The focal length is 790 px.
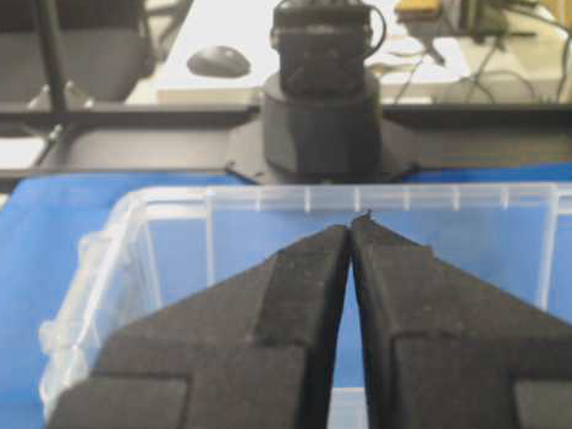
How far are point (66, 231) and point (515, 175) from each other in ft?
1.359

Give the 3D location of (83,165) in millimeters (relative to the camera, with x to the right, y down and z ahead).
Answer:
(-201, -49, 801)

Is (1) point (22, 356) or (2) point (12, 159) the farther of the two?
(2) point (12, 159)

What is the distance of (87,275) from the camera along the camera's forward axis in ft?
1.298

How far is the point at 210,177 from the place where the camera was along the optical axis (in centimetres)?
76.7

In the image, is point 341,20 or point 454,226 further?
point 341,20

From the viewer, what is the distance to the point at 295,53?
698mm

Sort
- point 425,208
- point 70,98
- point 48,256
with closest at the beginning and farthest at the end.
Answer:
point 425,208, point 48,256, point 70,98

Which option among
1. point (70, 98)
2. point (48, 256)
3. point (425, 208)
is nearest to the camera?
point (425, 208)

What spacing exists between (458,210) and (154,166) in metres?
0.407

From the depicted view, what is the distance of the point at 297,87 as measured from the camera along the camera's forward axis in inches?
28.29

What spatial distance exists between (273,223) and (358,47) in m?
0.280

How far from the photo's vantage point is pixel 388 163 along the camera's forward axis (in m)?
0.759

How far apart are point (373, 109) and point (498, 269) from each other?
294 mm

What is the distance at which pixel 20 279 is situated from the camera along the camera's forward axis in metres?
0.637

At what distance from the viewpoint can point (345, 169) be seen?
2.435 ft

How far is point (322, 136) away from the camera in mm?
724

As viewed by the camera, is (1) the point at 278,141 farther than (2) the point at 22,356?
Yes

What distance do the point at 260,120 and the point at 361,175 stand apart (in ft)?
0.535

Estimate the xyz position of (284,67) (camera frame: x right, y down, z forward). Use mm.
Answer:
(-2, -132, 715)

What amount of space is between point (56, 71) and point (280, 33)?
1.034 ft

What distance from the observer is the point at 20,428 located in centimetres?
49.7

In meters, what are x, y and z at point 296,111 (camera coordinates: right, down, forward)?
(0.009, -0.093, 0.718)
